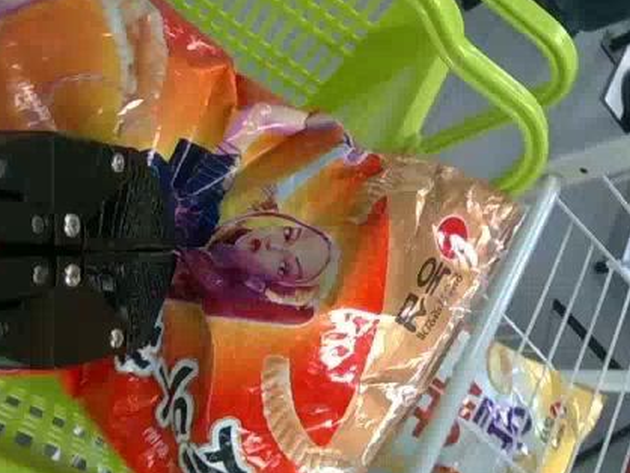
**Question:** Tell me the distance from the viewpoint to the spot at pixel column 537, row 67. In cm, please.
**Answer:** The spot at pixel column 537, row 67 sits about 182.7 centimetres away.

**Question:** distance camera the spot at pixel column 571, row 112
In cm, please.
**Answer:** Depth: 199.5 centimetres.

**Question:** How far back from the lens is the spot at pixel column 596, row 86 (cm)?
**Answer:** Maybe 206.9 centimetres.

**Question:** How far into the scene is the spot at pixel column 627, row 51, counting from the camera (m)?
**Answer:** It's roughly 2.156 metres from the lens.

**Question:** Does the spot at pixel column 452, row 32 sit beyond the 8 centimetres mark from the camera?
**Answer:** Yes.

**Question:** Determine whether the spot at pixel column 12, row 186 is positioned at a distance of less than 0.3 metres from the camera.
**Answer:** Yes.

